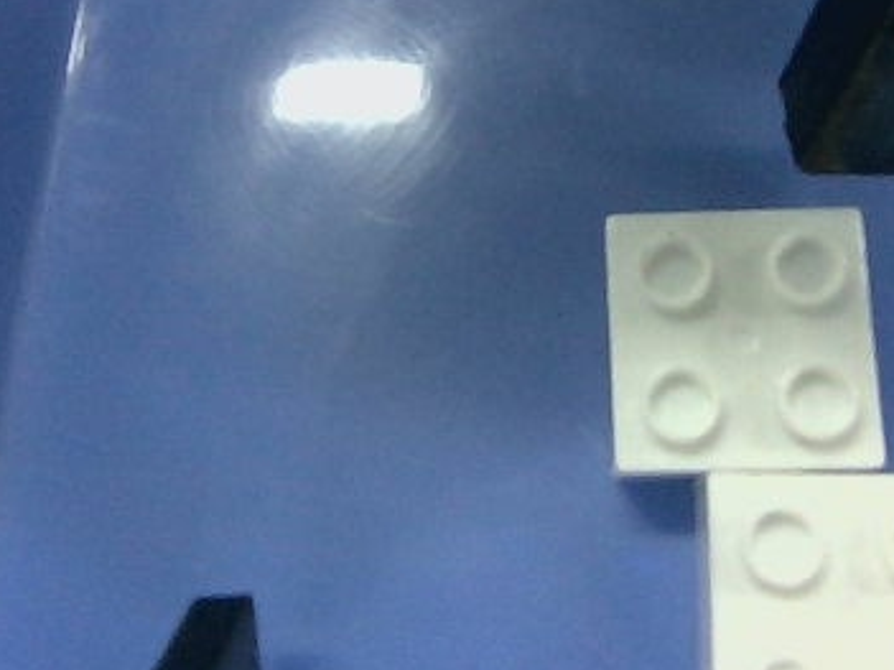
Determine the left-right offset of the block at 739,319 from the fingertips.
0.6 inches to the right
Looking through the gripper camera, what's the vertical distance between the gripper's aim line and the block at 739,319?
1.7 inches up
